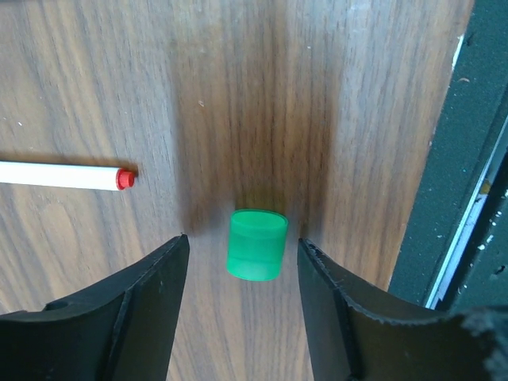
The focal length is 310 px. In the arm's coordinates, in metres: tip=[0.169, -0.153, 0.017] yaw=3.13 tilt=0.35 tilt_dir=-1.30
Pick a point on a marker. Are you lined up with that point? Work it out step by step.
Marker: at (28, 174)
Spot straight below the gripper: (241, 244)
Offset right in the picture: about -0.093 m
Offset up in the picture: about 0.034 m
Picture right, in the arm's axes = (cos(yaw), sin(yaw)) = (cos(3.13), sin(3.13)) = (-1.000, 0.012)
Picture up, in the arm's axes = (-sin(yaw), cos(yaw)) = (-0.012, -1.000)
Move = offset right * picture right + offset up * picture up = -0.093 * (-1.000, 0.012) + 0.034 * (-0.012, -1.000) = (0.093, -0.035) m
Target = tip + move = (0.169, -0.153) + (0.093, -0.035) = (0.262, -0.188) m
Distance to move = sqrt(0.093^2 + (-0.035)^2) = 0.099 m
Lined up (within 0.02 m)? 0.099 >= 0.02, so no
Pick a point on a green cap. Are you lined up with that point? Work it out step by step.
Green cap: at (258, 232)
Spot straight below the gripper: (241, 244)
Offset right in the picture: about 0.009 m
Offset up in the picture: about 0.013 m
Picture right, in the arm's axes = (cos(yaw), sin(yaw)) = (cos(3.13), sin(3.13)) = (-1.000, 0.012)
Picture up, in the arm's axes = (-sin(yaw), cos(yaw)) = (-0.012, -1.000)
Move = offset right * picture right + offset up * picture up = 0.009 * (-1.000, 0.012) + 0.013 * (-0.012, -1.000) = (-0.009, -0.013) m
Target = tip + move = (0.169, -0.153) + (-0.009, -0.013) = (0.160, -0.166) m
Distance to move = sqrt((-0.009)^2 + (-0.013)^2) = 0.016 m
Lined up (within 0.02 m)? 0.016 < 0.02, so yes
